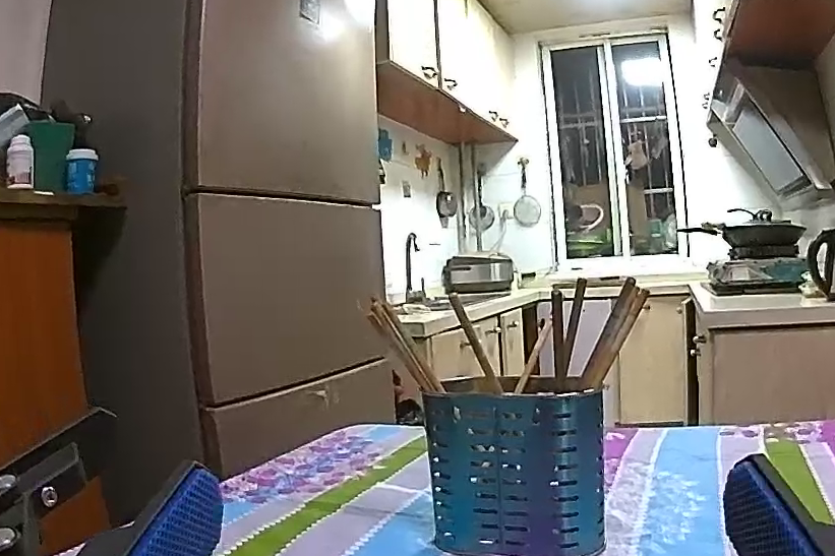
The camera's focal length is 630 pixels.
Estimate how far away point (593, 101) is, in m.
3.592
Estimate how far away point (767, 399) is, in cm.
152.1
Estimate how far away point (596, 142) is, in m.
3.612
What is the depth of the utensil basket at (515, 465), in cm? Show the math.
Real size ≈ 13.8 cm
Opposite edges: (430, 470), (602, 470)
Size in pixels = 602 - 430 = 172 px
Distance = focal length · real size / size in pixels = 630 · 13.8 / 172 = 50.5 cm
